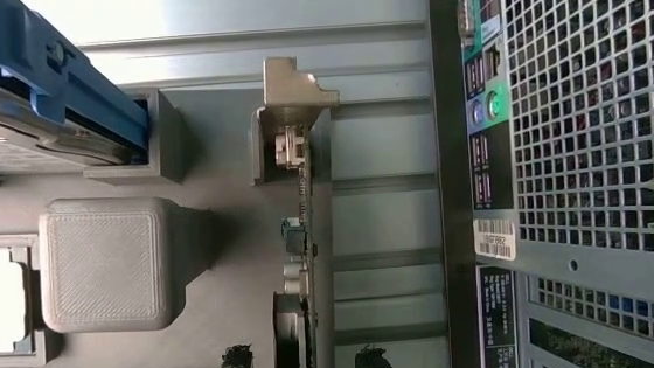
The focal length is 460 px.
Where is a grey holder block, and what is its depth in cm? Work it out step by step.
Pixel: (120, 258)
Endpoints: (125, 199), (128, 330)
Apparent span = sqrt((128 - 125)**2 + (330 - 199)**2) = 131 px
Physical span ~ 2.8 cm
Distance from the camera = focal length * physical span / apparent span = 460 * 2.8 / 131 = 9.8 cm
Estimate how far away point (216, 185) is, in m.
0.24
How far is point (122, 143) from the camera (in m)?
0.17
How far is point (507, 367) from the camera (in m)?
0.23
